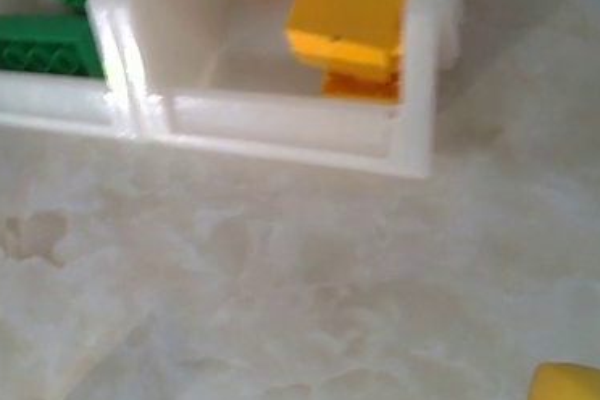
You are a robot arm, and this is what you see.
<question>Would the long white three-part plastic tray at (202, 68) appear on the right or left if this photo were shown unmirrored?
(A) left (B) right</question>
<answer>(A) left</answer>
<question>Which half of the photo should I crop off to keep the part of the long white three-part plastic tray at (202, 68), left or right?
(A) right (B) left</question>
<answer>(A) right</answer>
